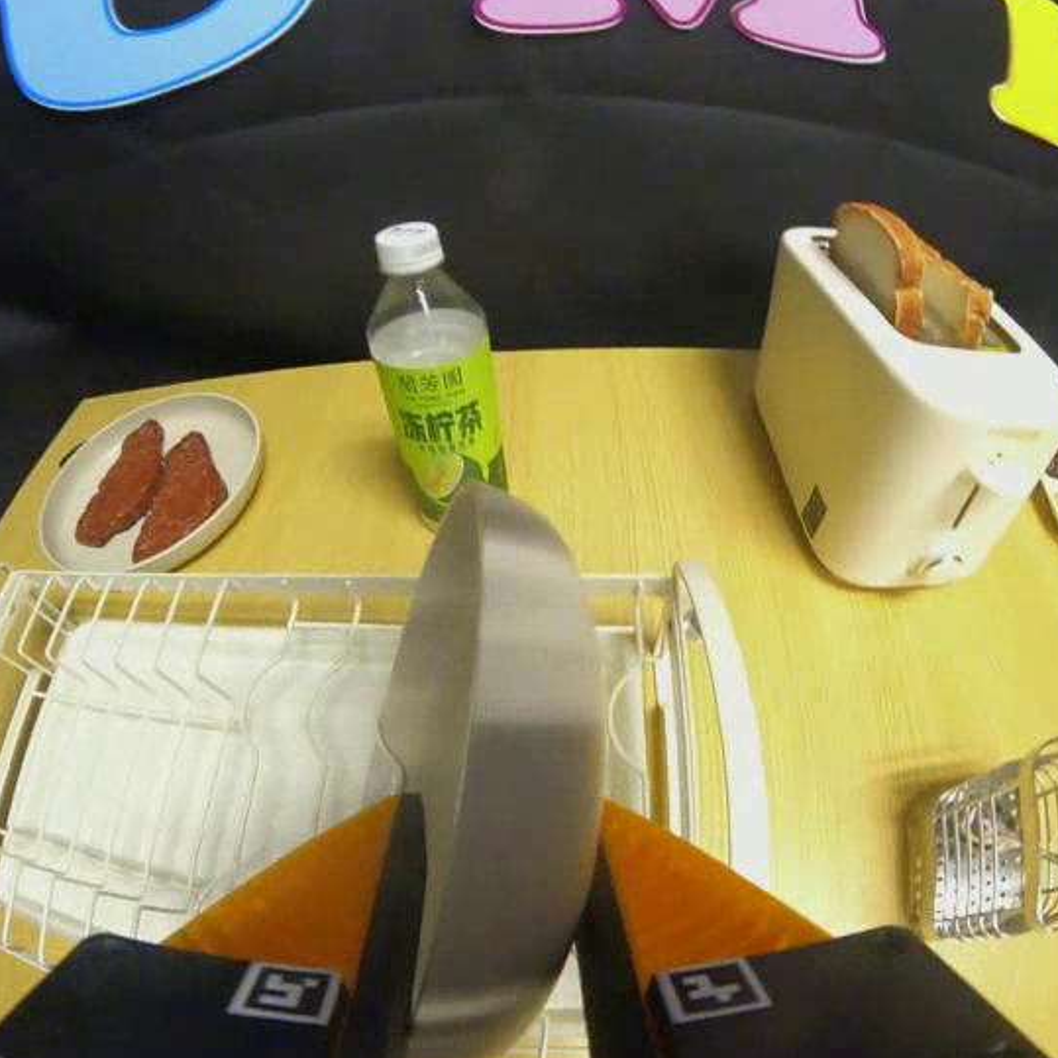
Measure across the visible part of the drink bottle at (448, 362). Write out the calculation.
Real size: about 5.6 cm
Opposite edges: (379, 382), (489, 351)
Apparent size = sqrt((489 - 379)^2 + (382 - 351)^2) = 114 px
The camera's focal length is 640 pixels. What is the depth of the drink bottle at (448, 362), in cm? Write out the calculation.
Distance from the camera = focal length * real size / apparent size = 640 * 5.6 / 114 = 31.4 cm
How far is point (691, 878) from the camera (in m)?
0.100
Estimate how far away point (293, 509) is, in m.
0.426
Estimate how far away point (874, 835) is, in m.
0.247
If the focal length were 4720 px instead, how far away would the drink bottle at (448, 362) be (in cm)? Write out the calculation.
Distance from the camera = focal length * real size / apparent size = 4720 * 5.6 / 114 = 231.9 cm
